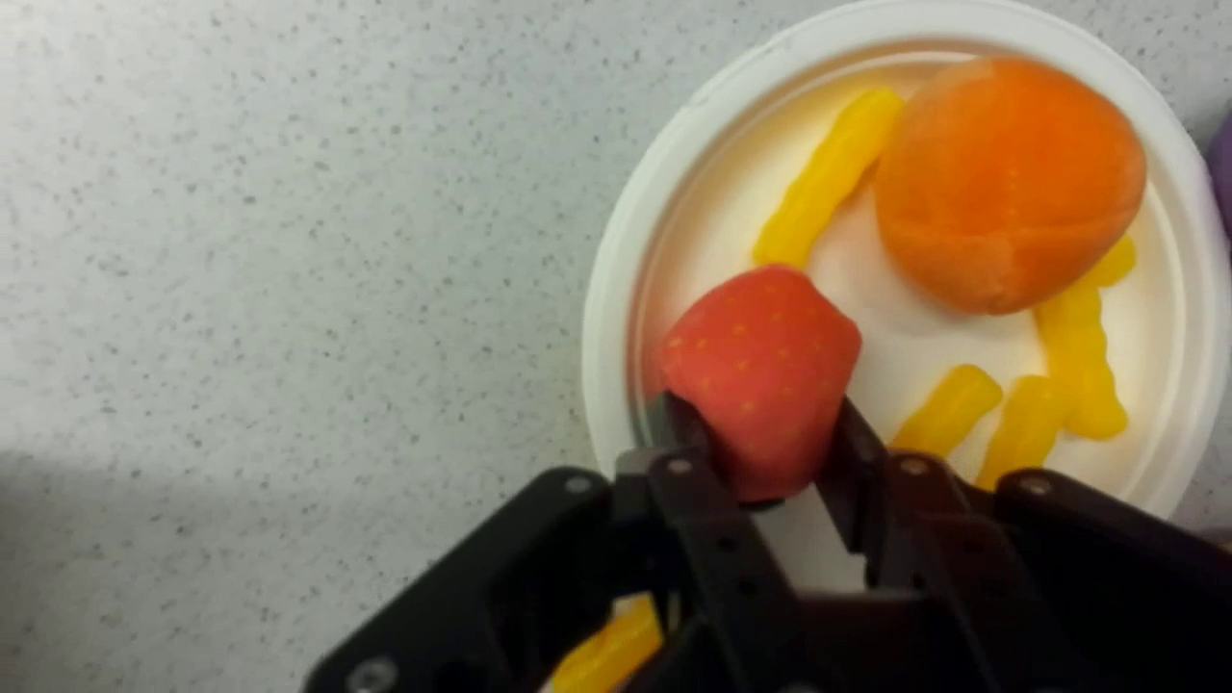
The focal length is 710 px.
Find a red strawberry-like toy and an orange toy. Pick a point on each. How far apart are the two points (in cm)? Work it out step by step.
Red strawberry-like toy: pixel (758, 352), depth ≈ 14.8 cm
Orange toy: pixel (1012, 171), depth ≈ 14.2 cm
Gap in the image plane ≈ 6.2 cm
Depth gap = 14.8 - 14.2 = 0.6 cm
Distance = √(gap in the image plane² + depth gap²) = √(6.2² + 0.6²) = 6.2 cm
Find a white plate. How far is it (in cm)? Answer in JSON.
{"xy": [720, 165], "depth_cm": 17.1}
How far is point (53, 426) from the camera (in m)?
0.18
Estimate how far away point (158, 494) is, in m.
0.18
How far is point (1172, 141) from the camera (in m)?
0.18
